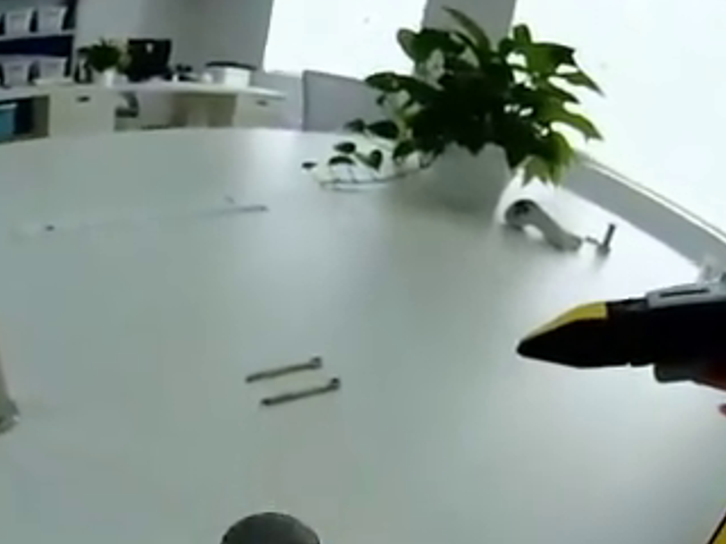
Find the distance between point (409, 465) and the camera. roughly 9.1 inches
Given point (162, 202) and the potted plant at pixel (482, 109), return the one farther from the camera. the potted plant at pixel (482, 109)
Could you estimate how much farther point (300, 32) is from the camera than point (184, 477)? roughly 138.0 inches
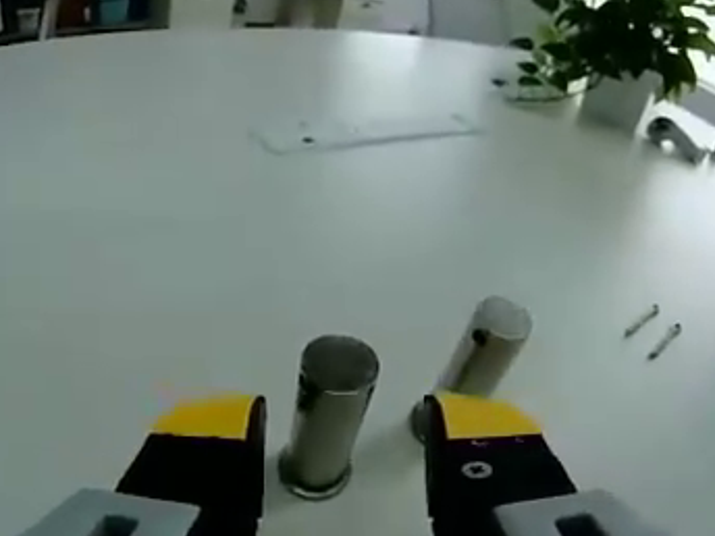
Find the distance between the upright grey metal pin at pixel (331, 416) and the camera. roughly 4.3 inches
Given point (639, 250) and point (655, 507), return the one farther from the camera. point (639, 250)
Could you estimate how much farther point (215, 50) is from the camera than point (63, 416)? roughly 18.2 inches
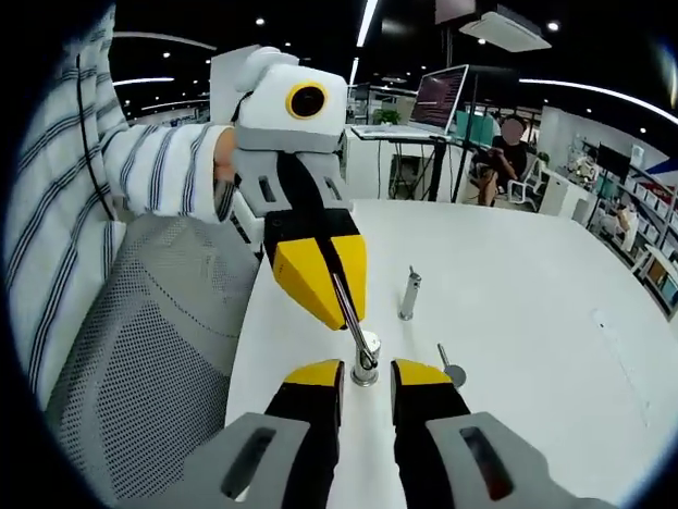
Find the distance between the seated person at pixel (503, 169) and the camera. roughly 63.9 inches
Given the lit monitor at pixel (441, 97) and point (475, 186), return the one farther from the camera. point (475, 186)
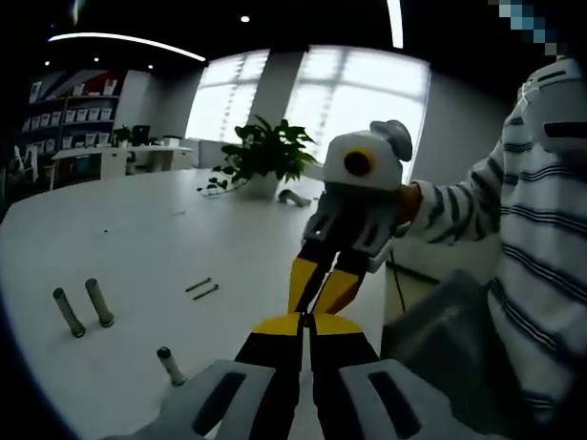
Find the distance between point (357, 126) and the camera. roughly 85.8 inches
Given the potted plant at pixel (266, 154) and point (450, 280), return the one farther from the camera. the potted plant at pixel (266, 154)
